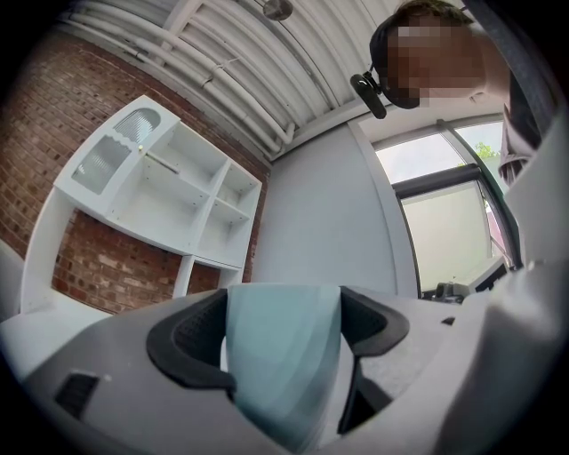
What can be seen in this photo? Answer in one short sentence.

A pale blue-green object between black gripper fingers, a white cabinet with shelves, a brick wall, ceiling pipes, a window and a person with a blurred face.

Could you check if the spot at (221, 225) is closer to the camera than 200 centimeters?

Yes.

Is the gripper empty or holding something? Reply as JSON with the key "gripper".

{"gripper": "holding something"}

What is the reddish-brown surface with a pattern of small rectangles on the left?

A brick wall

